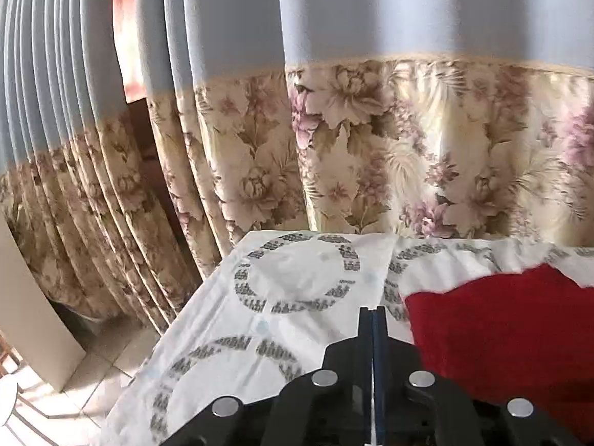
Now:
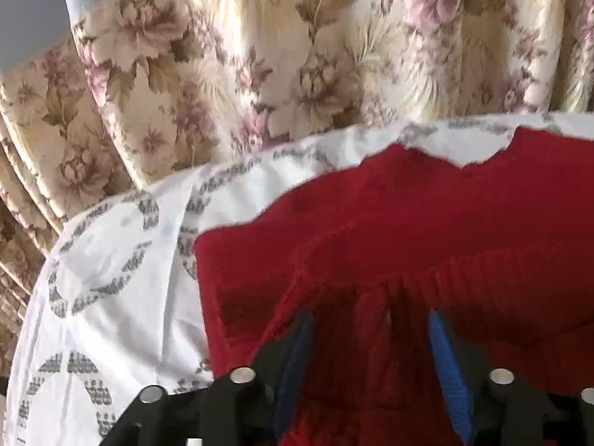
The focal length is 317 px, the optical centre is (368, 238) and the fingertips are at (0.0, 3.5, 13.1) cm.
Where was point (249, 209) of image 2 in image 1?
[439, 283]
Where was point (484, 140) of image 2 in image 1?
out of view
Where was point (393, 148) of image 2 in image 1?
[542, 266]
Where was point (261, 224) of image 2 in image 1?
[461, 299]
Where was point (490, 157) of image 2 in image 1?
out of view
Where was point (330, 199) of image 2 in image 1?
[503, 294]
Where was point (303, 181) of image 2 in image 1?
[482, 275]
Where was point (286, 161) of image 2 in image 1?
[467, 254]
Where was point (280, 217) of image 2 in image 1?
[471, 297]
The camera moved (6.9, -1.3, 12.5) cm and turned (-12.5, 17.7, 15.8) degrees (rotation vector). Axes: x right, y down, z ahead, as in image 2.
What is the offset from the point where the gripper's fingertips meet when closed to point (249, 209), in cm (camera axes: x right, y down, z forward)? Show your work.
Match in image 1: (439, 283)
Lens distortion: too large to triangulate
Depth by eye ≈ 24.9 cm
Right of the camera ≈ -9.8 cm
Down from the camera ≈ -2.4 cm
Offset = (right, down, depth) − fingertips = (-9.8, -2.4, 24.9) − (0.0, 3.5, 13.1) = (-9.8, -5.9, 11.8) cm
Between the fingers? no
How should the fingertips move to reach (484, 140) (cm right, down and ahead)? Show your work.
Match in image 1: out of view, so can't triangulate
Depth by eye ≈ 29.4 cm
Right of the camera ≈ 11.8 cm
Down from the camera ≈ -10.0 cm
Offset = (right, down, depth) − fingertips = (11.8, -10.0, 29.4) − (0.0, 3.5, 13.1) = (11.8, -13.5, 16.3) cm
Between the fingers? no
